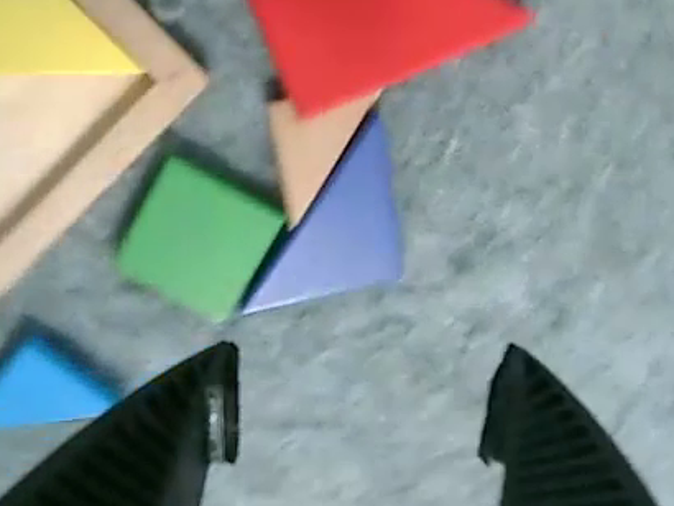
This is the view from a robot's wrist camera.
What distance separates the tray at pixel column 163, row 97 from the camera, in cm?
19.0 centimeters
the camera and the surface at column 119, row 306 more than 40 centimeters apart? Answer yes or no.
no
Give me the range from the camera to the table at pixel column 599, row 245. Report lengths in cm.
23.0 centimeters
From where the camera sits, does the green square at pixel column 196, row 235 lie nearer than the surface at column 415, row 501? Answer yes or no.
yes
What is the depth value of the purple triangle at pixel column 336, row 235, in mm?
205 millimeters
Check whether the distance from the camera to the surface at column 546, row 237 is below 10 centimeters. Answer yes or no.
no
